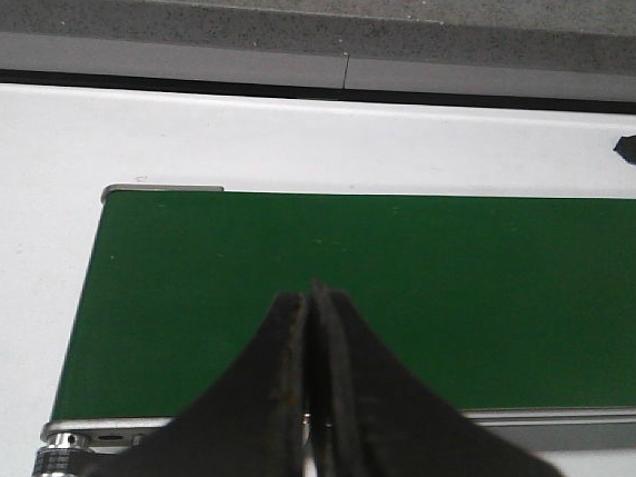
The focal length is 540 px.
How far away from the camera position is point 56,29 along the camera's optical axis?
471 mm

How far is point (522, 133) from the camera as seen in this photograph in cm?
54.1

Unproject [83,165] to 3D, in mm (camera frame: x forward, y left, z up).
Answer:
(460, 200, 63)

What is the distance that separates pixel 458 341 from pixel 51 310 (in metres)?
0.270

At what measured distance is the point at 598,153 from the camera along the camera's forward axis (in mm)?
533

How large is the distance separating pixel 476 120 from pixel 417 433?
52.5 cm

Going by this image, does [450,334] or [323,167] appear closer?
[450,334]

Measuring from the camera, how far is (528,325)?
1.082 ft

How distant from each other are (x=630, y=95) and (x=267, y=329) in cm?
59.9

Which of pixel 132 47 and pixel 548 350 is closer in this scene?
pixel 548 350

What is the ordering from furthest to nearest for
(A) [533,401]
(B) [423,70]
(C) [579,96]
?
(C) [579,96]
(B) [423,70]
(A) [533,401]

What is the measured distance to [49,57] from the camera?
502mm

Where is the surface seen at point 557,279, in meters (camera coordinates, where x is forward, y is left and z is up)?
(0.352, -0.151, -0.025)

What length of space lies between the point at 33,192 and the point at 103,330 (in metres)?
0.196

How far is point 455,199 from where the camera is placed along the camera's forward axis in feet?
1.264

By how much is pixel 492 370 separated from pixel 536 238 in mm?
108

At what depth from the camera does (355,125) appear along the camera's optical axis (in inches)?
20.77

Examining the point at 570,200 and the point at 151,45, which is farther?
the point at 151,45

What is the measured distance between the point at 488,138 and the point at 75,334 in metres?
0.408

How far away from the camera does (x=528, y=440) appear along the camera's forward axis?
352 mm

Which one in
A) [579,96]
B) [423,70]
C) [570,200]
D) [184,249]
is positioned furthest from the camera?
[579,96]

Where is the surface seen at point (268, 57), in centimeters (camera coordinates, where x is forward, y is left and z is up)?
(50.5, 4.7, 17.1)

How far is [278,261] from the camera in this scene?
13.39 inches
